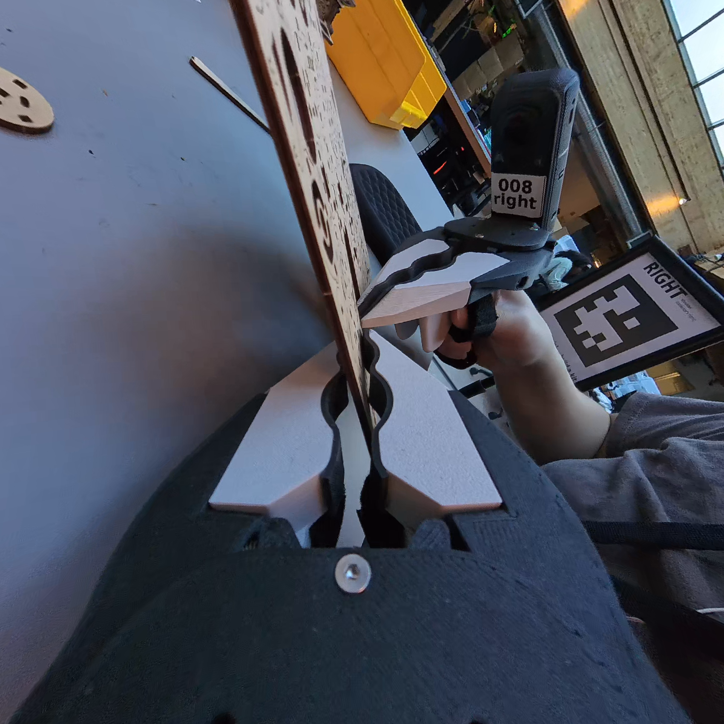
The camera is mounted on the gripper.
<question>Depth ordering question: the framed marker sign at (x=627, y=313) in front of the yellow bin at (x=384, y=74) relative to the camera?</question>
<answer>No</answer>
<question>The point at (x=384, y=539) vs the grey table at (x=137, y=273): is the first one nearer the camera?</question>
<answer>No</answer>
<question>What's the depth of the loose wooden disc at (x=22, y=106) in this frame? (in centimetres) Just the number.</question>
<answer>11.0</answer>
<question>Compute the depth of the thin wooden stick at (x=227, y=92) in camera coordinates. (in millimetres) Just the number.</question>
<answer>211</answer>
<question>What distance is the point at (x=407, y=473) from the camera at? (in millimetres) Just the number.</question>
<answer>71</answer>
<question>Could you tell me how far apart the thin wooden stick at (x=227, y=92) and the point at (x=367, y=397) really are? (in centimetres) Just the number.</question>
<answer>24.2</answer>
